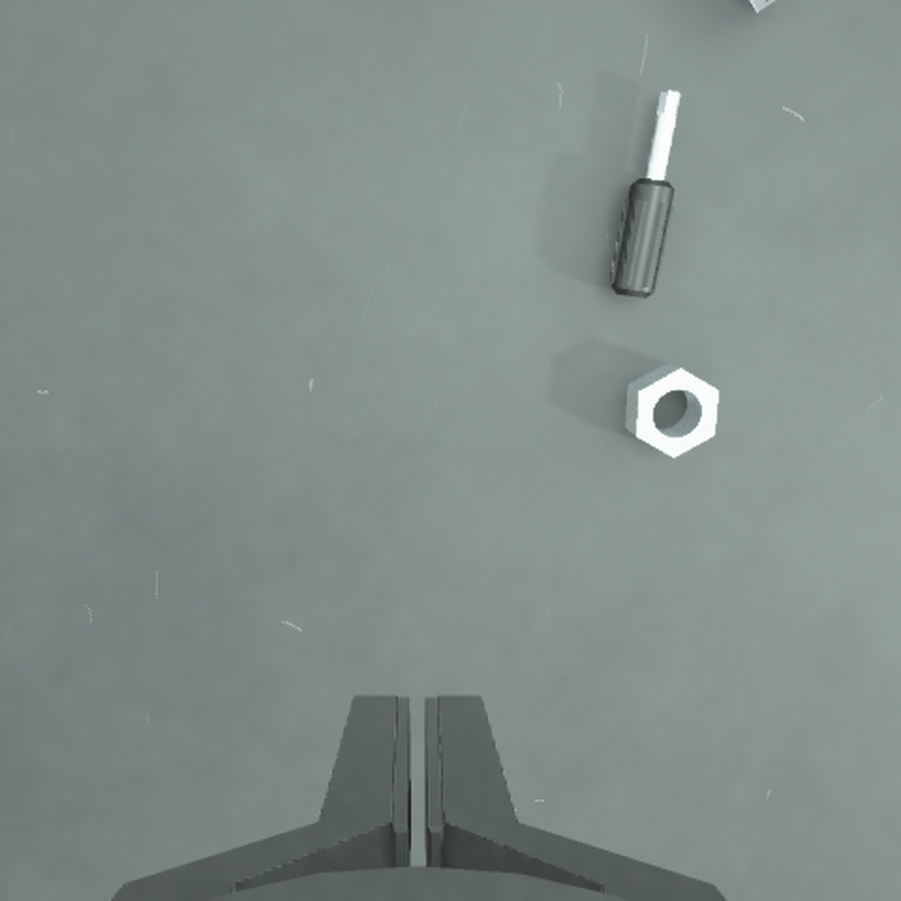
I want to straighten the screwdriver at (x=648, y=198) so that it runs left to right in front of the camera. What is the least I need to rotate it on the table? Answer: 82°
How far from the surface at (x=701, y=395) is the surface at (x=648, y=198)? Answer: 9.7 centimetres
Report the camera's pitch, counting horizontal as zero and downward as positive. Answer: 75°
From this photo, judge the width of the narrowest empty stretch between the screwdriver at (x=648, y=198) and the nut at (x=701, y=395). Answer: 3.7 centimetres
